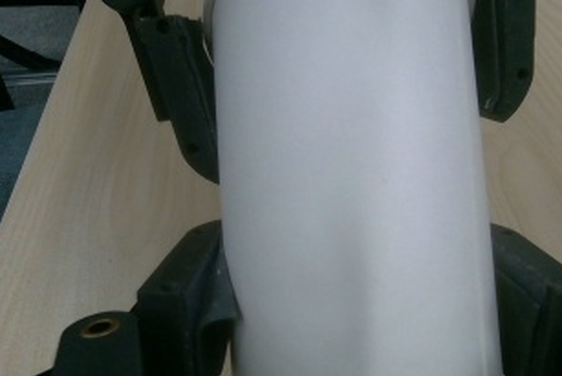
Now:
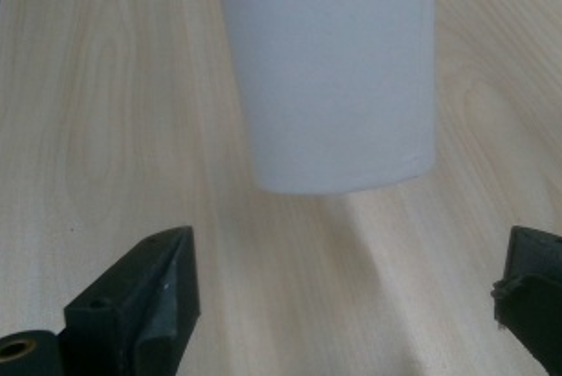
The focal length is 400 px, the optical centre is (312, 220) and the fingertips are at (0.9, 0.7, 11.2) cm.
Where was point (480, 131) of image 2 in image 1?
[513, 195]
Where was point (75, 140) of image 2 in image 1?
[122, 173]
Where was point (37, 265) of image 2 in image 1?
[74, 292]
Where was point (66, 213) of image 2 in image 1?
[106, 244]
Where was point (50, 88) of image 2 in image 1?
[105, 122]
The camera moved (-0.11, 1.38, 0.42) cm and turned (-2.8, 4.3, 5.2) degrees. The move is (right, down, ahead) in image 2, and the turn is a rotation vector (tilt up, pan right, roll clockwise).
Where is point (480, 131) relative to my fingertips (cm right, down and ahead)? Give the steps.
Match in image 1: (513, 195)
Lens distortion: small
Without the rotation = (513, 195) rotated by (2.8, -4.3, -5.2) degrees = (474, 160)
Parallax in y = 160 − 131 = 29 px
Pixels from centre = 160 − 220 = -60 px
Depth = (focal length × move down − pixels from centre × move ahead) ÷ parallax = (400 × 1.38 − (-60) × 0.42) ÷ 29 = (552 − (-25.2)) ÷ 29 = 577.2 ÷ 29 = 19.9 cm
Right of the camera = (x − centre x) × depth ÷ focal length = (480 − 312) × 19.9 ÷ 400 = 8.4 cm
Down from the camera = (y − centre y) × depth ÷ focal length = (131 − 220) × 19.9 ÷ 400 = -4.4 cm
From the fingertips = (right, down, depth) − fingertips = (8.4, -4.4, 19.9) − (0.9, 0.7, 11.2) = (7.5, -5.1, 8.7) cm
Would closing now pinch that exact spot? no
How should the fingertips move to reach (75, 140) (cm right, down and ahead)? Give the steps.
Match in image 1: (122, 173)
Lens distortion: small
Without the rotation = (122, 173) rotated by (2.8, -4.3, -5.2) degrees = (78, 170)
Parallax in y = 170 − 140 = 30 px
Pixels from centre = 170 − 220 = -50 px
Depth = (focal length × move down − pixels from centre × move ahead) ÷ parallax = (400 × 1.38 − (-50) × 0.42) ÷ 30 = (552 − (-21)) ÷ 30 = 573 ÷ 30 = 19.1 cm
Right of the camera = (x − centre x) × depth ÷ focal length = (75 − 312) × 19.1 ÷ 400 = -11.3 cm
Down from the camera = (y − centre y) × depth ÷ focal length = (140 − 220) × 19.1 ÷ 400 = -3.8 cm
From the fingertips = (right, down, depth) − fingertips = (-11.3, -3.8, 19.1) − (0.9, 0.7, 11.2) = (-12.2, -4.5, 7.9) cm
Would closing now pinch that exact spot? no
